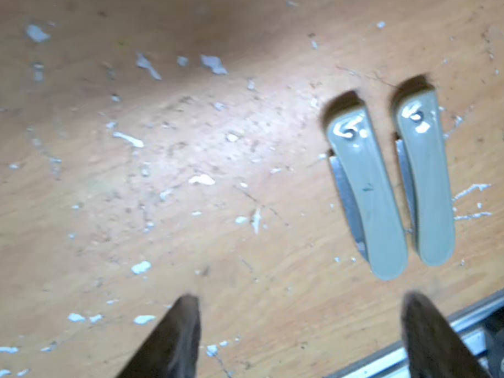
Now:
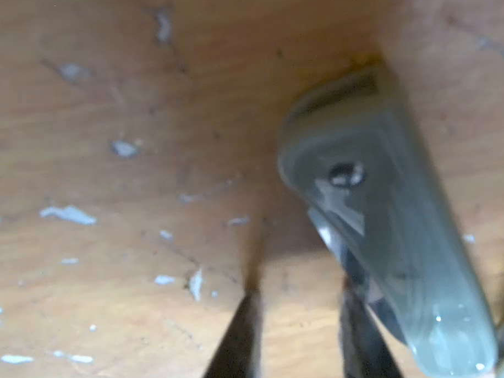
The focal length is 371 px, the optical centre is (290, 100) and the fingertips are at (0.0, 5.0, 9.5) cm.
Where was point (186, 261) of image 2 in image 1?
[252, 202]
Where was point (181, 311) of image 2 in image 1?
[247, 245]
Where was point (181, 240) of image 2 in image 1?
[250, 187]
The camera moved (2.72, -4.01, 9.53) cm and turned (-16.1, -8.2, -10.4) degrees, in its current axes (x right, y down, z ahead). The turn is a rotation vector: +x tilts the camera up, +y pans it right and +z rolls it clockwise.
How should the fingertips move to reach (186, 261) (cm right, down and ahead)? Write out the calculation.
In image 1: (252, 202)
Lens distortion: small
Corrected for the turn = (252, 202) rotated by (16.1, 8.2, 10.4) degrees = (298, 92)
Parallax in y = 92 - 261 = -169 px
Pixels from centre = 92 - 100 = -8 px
Depth = (focal length * move down - pixels from centre * move ahead) / parallax = (371 * (-4.01) - (-8) * 9.53) / (-169) = (-1487.71 - (-76.24)) / (-169) = -1411.47 / (-169) = 8.4 cm
Right of the camera: about -2.3 cm
Down from the camera: about 3.4 cm
Offset = (right, down, depth) - fingertips = (-2.3, 3.4, 8.4) - (0.0, 5.0, 9.5) = (-2.3, -1.6, -1.1) cm
Between the fingers? no
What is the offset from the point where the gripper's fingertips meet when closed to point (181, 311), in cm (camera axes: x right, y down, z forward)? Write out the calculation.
In image 1: (247, 245)
Lens distortion: small
Corrected for the turn = (247, 245) rotated by (16.1, 8.2, 10.4) degrees = (287, 129)
Parallax in y = 129 - 311 = -182 px
Pixels from centre = 129 - 100 = 29 px
Depth = (focal length * move down - pixels from centre * move ahead) / parallax = (371 * (-4.01) - 29 * 9.53) / (-182) = (-1487.71 - 276.37) / (-182) = -1764.08 / (-182) = 9.7 cm
Right of the camera: about -2.9 cm
Down from the camera: about 5.2 cm
Offset = (right, down, depth) - fingertips = (-2.9, 5.2, 9.7) - (0.0, 5.0, 9.5) = (-2.9, 0.2, 0.2) cm
Between the fingers? maybe
